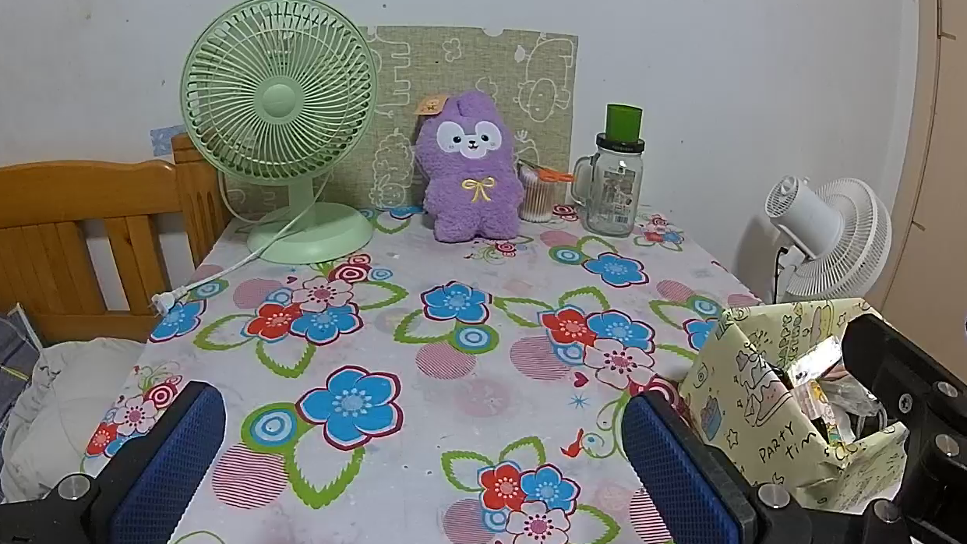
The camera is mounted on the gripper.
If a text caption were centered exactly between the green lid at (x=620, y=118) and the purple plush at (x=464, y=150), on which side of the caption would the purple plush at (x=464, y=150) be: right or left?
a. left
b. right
a
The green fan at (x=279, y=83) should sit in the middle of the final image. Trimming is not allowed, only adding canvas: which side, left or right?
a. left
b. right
a
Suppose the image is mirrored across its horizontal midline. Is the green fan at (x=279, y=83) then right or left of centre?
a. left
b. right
a
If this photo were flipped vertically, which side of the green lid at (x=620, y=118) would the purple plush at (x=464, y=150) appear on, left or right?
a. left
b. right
a
